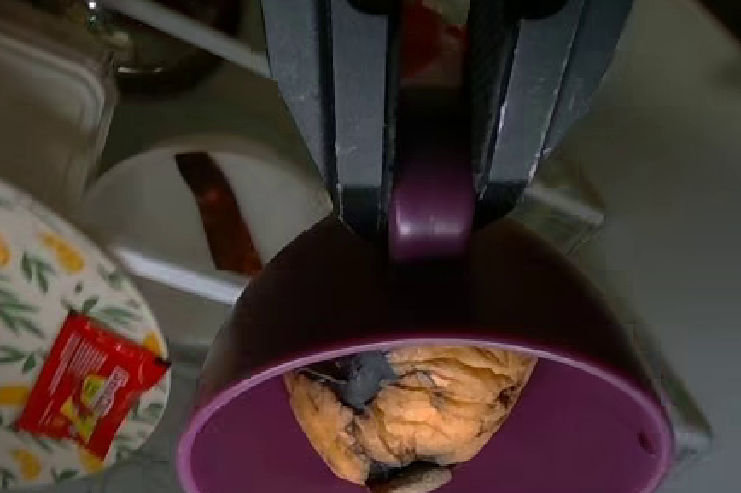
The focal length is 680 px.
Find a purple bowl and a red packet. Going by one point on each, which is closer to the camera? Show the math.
Purple bowl: pixel (583, 449), depth ≈ 14.6 cm
Red packet: pixel (99, 386), depth ≈ 24.2 cm
Compare the depths: 14.6 < 24.2
Answer: purple bowl
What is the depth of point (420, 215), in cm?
8.7
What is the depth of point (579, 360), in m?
0.091
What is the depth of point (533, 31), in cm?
6.7
